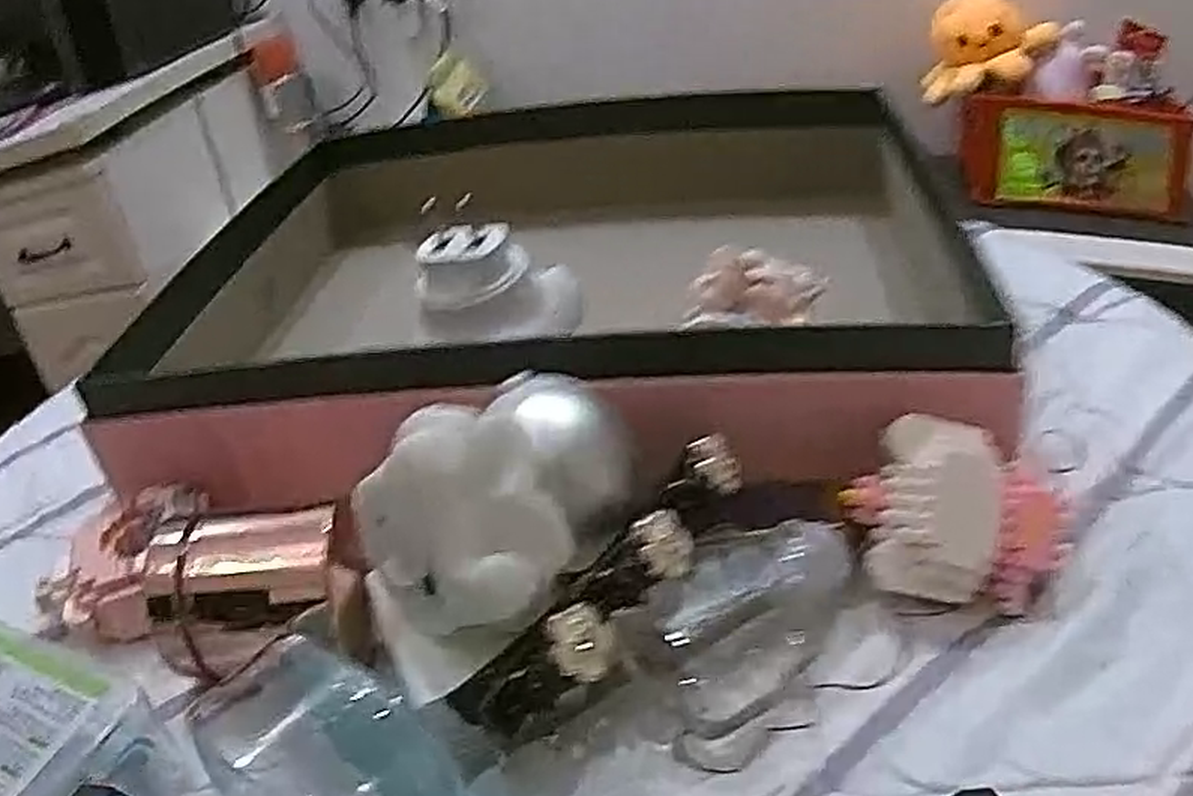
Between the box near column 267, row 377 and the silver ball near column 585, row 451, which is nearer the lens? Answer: The silver ball.
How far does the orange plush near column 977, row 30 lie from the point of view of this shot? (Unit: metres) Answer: 0.98 metres.
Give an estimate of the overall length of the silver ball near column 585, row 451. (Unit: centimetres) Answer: 4 centimetres.
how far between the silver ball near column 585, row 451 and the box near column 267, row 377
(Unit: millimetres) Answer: 105 millimetres.
